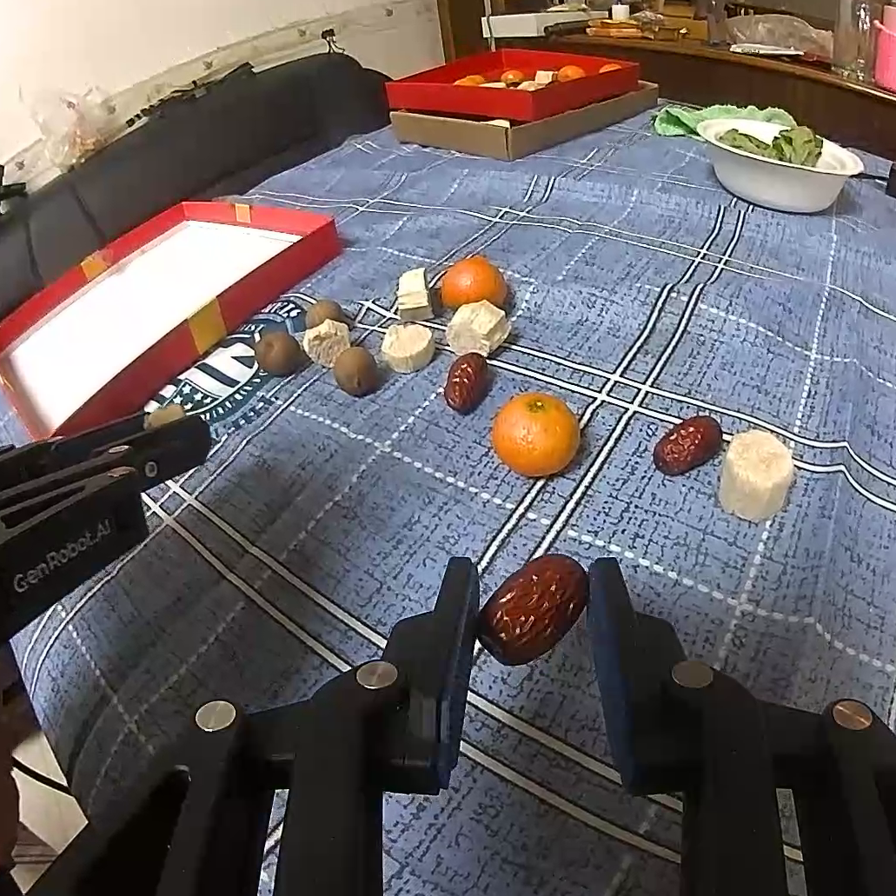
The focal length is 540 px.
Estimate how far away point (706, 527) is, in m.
0.19
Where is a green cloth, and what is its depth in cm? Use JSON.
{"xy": [673, 122], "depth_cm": 52.7}
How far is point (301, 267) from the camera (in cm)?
34.3
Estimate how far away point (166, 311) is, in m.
0.33
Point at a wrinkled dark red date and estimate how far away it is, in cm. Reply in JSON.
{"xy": [538, 604], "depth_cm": 11.0}
